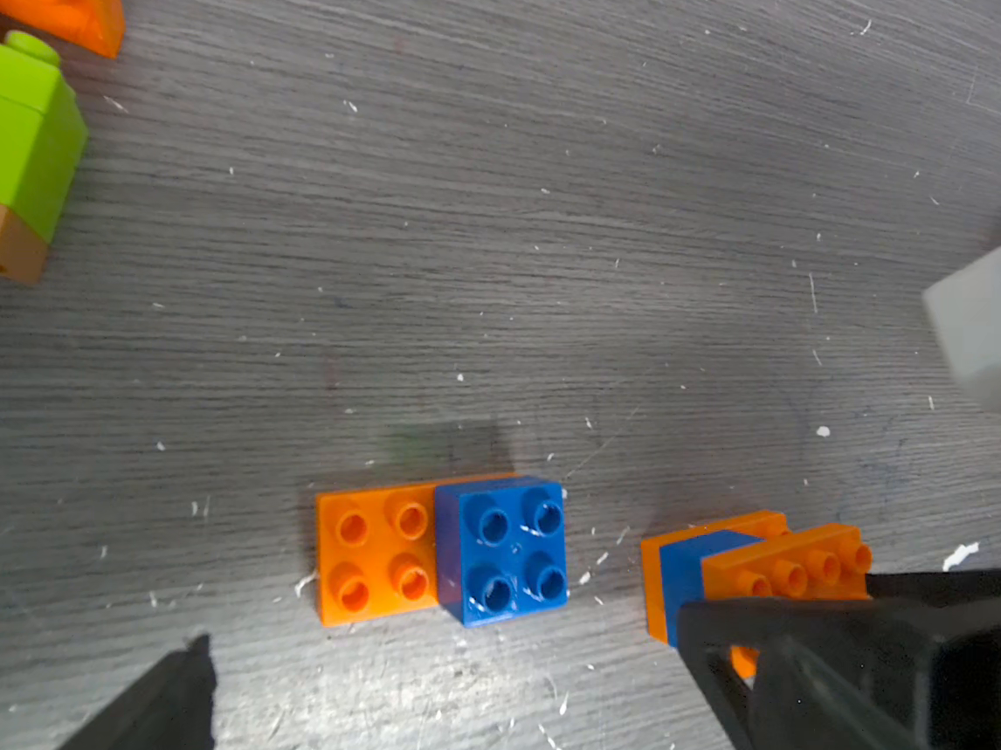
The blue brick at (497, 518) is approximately 3.5 cm in width.
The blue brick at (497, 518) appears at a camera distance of 15.2 cm.
